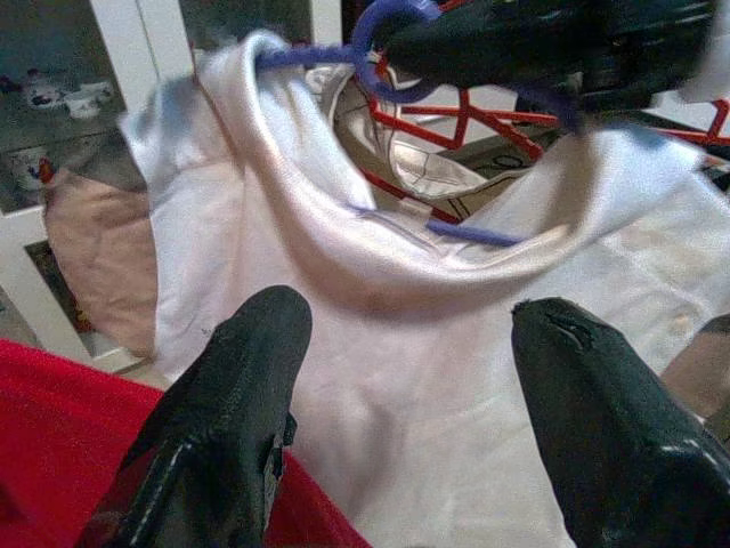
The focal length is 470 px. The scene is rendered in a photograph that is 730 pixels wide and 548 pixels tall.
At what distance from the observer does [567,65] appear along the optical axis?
16.1 cm

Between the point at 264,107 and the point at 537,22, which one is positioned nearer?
the point at 537,22

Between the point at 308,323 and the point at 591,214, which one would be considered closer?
the point at 308,323

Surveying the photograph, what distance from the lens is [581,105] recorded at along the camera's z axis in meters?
0.168

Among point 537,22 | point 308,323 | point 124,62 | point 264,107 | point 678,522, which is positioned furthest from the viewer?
point 124,62

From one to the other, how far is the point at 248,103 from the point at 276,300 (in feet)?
0.487

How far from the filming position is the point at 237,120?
222mm

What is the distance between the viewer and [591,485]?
2.73 inches

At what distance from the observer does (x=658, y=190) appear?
0.180m

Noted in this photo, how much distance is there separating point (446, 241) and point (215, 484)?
168mm

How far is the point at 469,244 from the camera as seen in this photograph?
211mm

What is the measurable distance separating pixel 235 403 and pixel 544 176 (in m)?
0.178

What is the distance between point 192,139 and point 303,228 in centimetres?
8.3

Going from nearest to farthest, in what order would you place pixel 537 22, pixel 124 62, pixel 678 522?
pixel 678 522, pixel 537 22, pixel 124 62

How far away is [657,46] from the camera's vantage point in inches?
5.62

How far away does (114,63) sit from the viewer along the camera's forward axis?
73.8 cm

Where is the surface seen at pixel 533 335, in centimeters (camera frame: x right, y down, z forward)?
(3.3, 1.2, 9.2)

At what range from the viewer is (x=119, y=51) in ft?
2.400

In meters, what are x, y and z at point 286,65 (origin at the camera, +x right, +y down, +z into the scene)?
(-0.039, -0.098, 0.219)

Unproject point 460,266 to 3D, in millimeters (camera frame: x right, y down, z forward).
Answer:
(39, -3, 201)

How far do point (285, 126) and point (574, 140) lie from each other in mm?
133

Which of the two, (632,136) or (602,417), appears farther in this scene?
(632,136)
